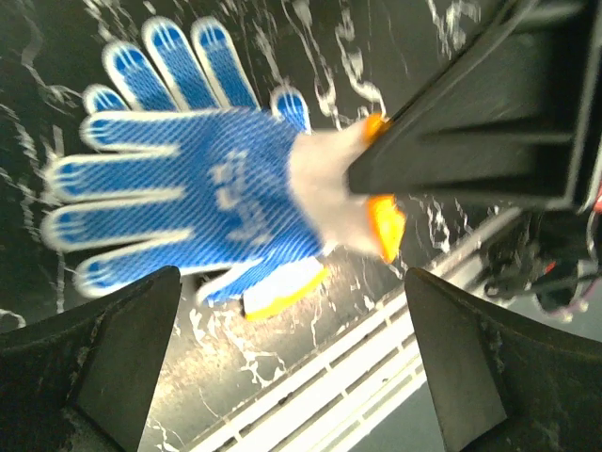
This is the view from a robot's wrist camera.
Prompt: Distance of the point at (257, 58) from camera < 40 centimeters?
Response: Yes

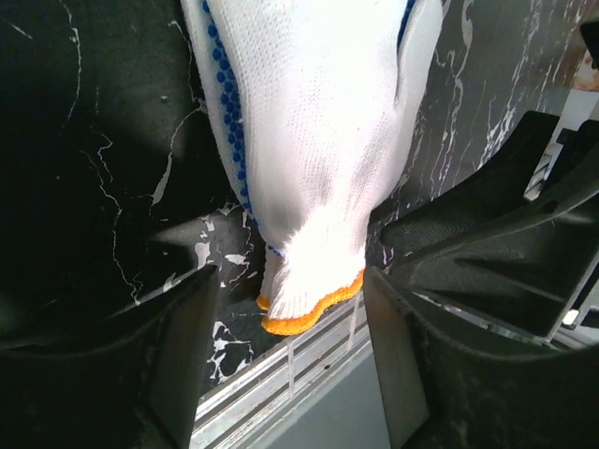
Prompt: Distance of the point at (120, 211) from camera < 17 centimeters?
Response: Yes

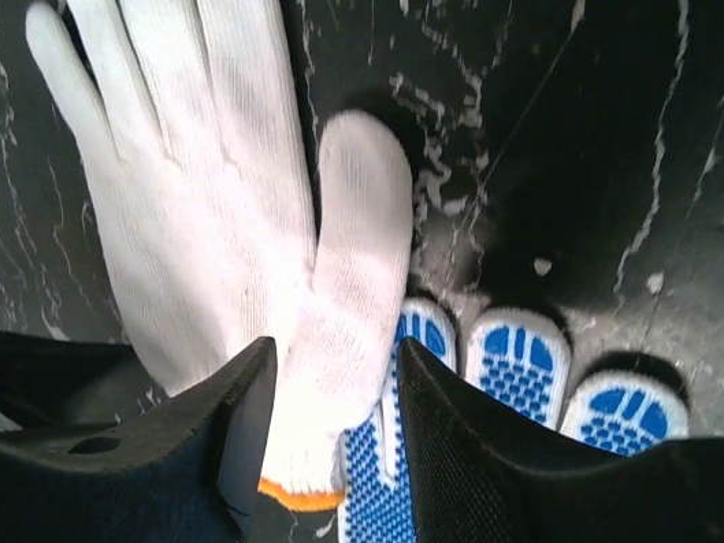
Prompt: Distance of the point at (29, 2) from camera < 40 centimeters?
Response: Yes

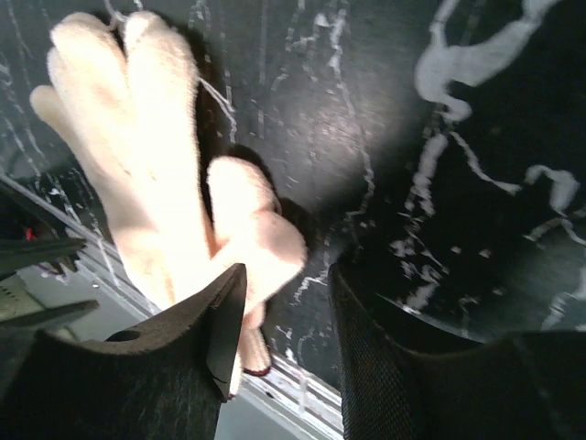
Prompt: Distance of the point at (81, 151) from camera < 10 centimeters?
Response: No

